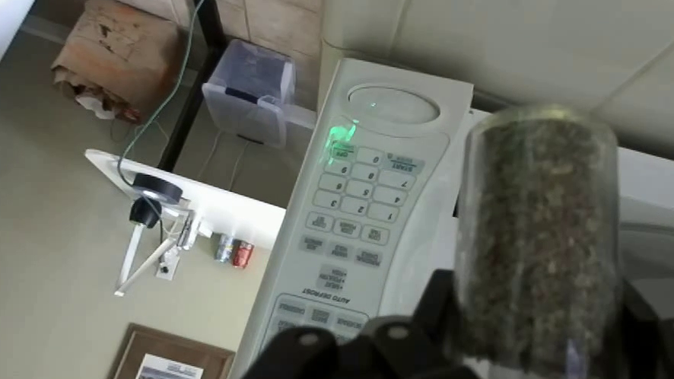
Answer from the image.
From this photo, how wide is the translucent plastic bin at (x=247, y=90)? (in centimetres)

It's about 32.5 centimetres across.

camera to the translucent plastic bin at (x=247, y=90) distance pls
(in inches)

Depth: 92.8 inches.

